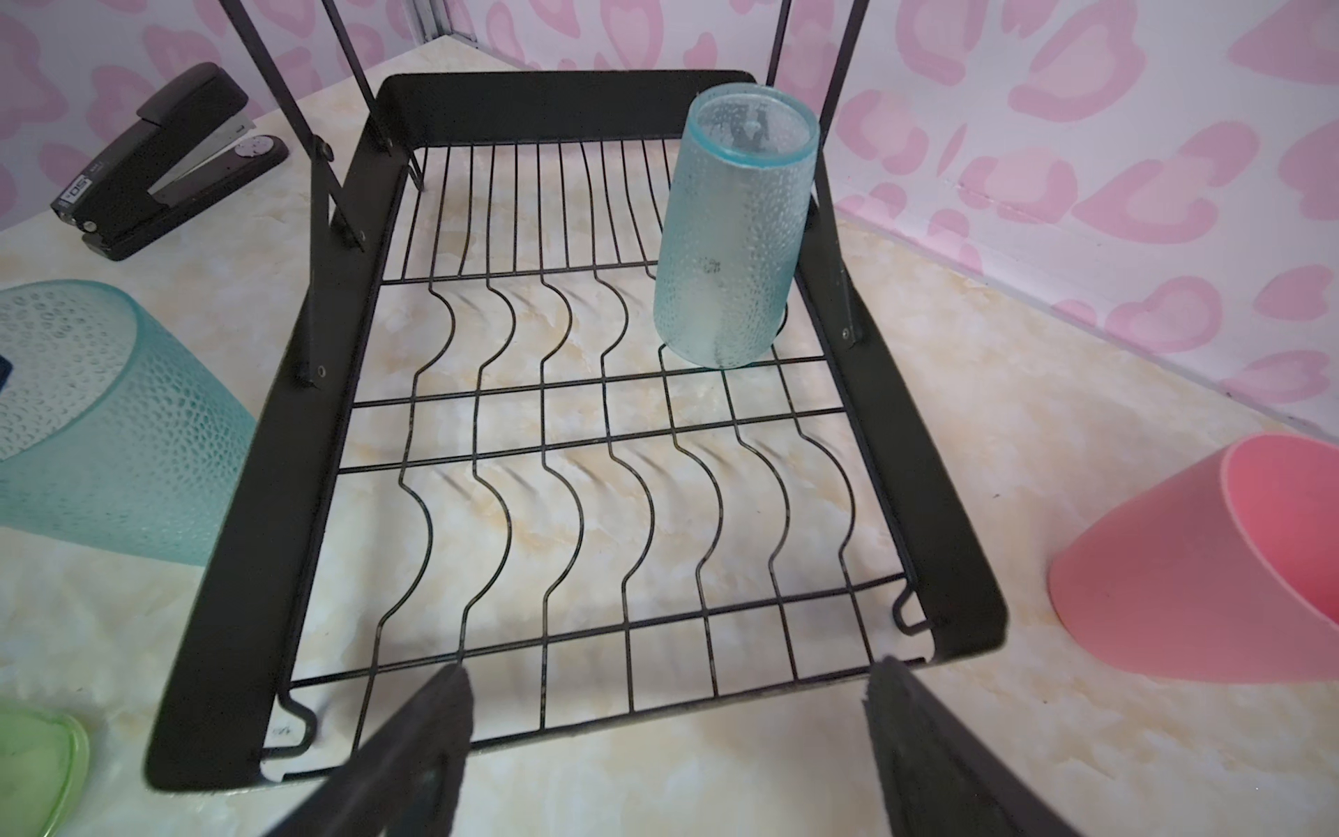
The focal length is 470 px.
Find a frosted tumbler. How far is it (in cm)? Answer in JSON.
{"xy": [736, 210], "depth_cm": 20.5}
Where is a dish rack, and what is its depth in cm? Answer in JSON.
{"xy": [634, 530], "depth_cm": 23.5}
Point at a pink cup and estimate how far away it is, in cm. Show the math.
Location: (1197, 582)
Edges: (1193, 465), (1193, 679)
Apparent size = 679 − 465 = 214 px
Physical size ≈ 8.4 cm
Distance from the camera = focal length × physical size / apparent size = 470 × 8.4 / 214 = 18.4 cm
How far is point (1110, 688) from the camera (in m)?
0.227
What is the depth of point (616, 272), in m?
0.317
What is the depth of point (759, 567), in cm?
22.9
